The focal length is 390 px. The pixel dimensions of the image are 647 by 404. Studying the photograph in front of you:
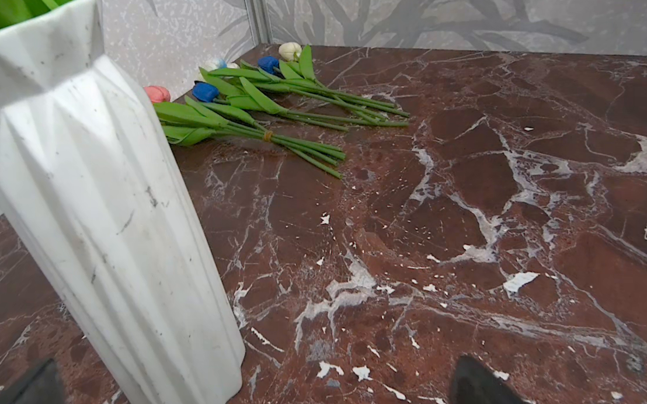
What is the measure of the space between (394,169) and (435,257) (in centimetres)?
12.0

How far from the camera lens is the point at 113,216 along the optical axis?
0.534ft

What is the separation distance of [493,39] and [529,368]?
0.539 m

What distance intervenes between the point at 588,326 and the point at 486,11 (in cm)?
51.0

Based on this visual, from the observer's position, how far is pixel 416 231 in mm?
369

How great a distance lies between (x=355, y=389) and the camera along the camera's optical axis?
274mm

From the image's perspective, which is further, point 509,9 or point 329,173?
point 509,9

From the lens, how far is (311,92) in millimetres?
596

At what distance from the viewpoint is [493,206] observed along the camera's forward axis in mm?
382

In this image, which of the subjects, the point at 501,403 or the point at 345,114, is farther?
the point at 345,114

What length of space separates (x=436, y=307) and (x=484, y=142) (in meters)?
0.216

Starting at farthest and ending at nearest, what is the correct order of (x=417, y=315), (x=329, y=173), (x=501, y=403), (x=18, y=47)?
(x=329, y=173) → (x=417, y=315) → (x=18, y=47) → (x=501, y=403)

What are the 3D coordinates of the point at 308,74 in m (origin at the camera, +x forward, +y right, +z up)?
(0.626, -0.027, 0.195)

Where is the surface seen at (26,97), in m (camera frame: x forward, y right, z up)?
(0.131, -0.114, 0.037)

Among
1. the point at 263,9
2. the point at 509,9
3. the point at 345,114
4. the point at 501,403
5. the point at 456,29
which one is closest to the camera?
the point at 501,403

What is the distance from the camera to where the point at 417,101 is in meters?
0.542

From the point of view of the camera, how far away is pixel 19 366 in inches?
11.83

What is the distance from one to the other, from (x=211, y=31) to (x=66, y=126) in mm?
692

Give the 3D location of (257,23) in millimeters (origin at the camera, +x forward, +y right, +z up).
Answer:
(842, -149, 379)

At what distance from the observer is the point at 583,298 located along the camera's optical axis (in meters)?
0.309

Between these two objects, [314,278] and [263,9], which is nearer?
[314,278]

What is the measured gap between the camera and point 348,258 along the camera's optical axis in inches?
13.92

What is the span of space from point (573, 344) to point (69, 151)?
0.308 m
